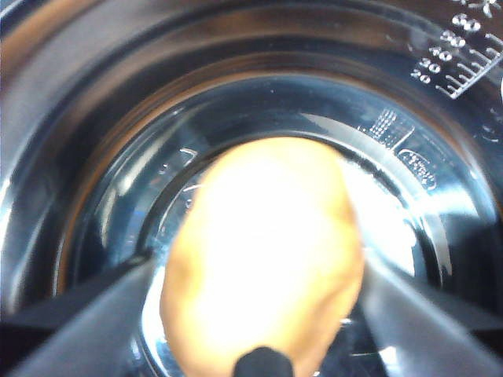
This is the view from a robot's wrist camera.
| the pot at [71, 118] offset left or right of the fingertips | Left 0.066 m |
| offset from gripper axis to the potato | Right 0.002 m and up 0.026 m |
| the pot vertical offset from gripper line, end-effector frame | Up 0.050 m |
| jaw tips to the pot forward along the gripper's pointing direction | 0.013 m |
